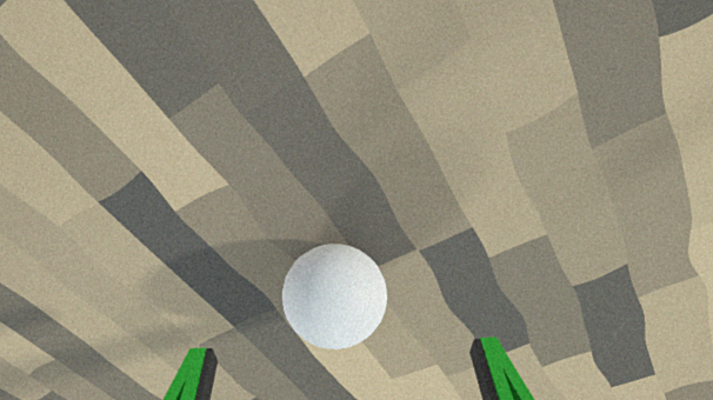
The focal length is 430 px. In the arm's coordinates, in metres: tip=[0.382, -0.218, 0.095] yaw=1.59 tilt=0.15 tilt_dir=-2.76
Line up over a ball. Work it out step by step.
Ball: at (334, 297)
Going straight down, the gripper lands at: (343, 345)
Gap right in the image ≈ -0.003 m
Gap up in the image ≈ 0.016 m
Image right, in the arm's axes = (cos(yaw), sin(yaw)) = (cos(1.59), sin(1.59)) = (-0.019, 1.000)
Image up, in the arm's axes = (-sin(yaw), cos(yaw)) = (-1.000, -0.019)
Move = gap right * image right + gap up * image up = -0.003 * (-0.019, 1.000) + 0.016 * (-1.000, -0.019) = (-0.016, -0.003) m
Goal = tip + move = (0.382, -0.218) + (-0.016, -0.003) = (0.366, -0.221) m
Distance to move = sqrt((-0.016)^2 + (-0.003)^2) = 0.016 m
Lined up to begin with (within 0.02 m)? 0.016 < 0.02, so yes
